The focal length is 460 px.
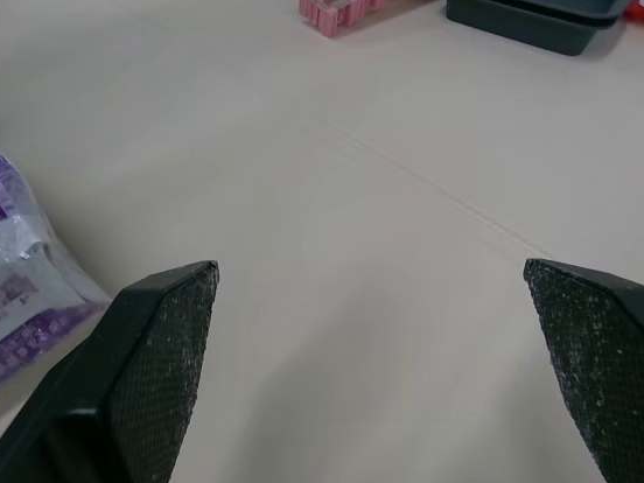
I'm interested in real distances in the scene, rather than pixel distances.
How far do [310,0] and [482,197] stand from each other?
0.179m

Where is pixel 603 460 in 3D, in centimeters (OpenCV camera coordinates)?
(4.6, 3.6, 7.3)

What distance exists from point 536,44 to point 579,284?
0.288 metres

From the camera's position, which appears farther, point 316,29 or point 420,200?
point 316,29

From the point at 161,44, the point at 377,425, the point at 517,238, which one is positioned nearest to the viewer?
the point at 377,425

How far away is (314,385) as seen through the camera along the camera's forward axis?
0.140 metres

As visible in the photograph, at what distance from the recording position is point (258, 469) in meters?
0.120

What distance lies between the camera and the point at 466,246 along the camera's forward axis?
185 millimetres

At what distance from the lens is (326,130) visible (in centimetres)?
23.8

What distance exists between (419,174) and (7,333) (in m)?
0.173

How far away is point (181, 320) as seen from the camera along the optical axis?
0.079 meters

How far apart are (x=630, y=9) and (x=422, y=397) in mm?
362

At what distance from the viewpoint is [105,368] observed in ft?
0.193

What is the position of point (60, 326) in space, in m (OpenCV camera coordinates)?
(-0.084, 0.027, 0.146)

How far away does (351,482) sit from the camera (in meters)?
0.123

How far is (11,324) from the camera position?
0.137 m

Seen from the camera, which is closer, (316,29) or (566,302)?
(566,302)

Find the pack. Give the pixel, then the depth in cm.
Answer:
(7, 300), 13.5 cm
